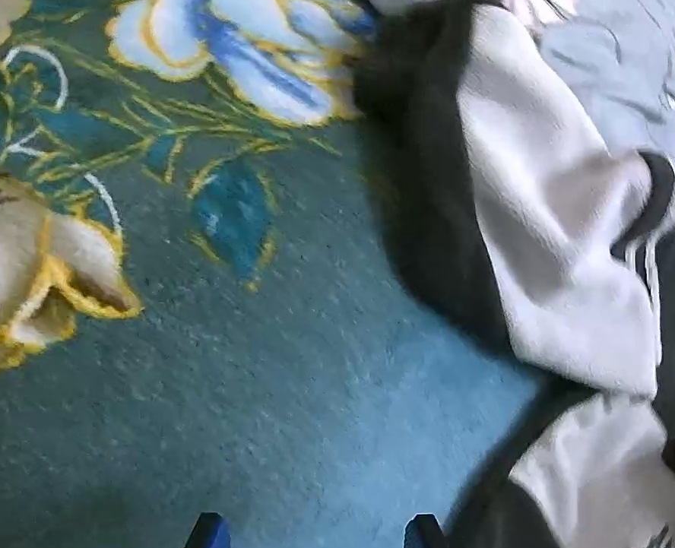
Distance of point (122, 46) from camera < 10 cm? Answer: No
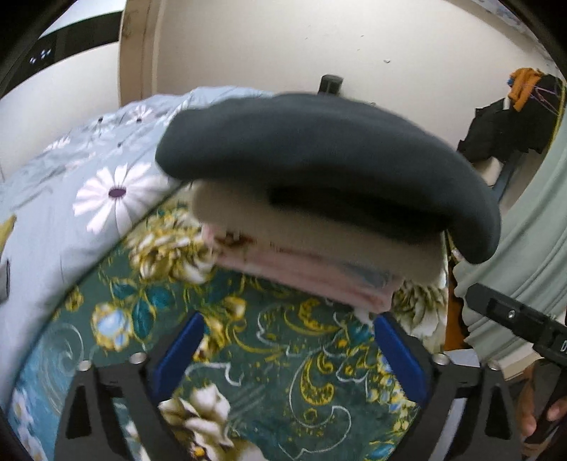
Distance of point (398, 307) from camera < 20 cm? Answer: No
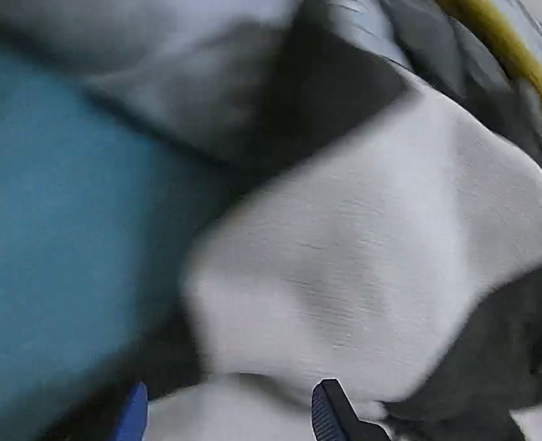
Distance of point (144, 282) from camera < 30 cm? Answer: Yes
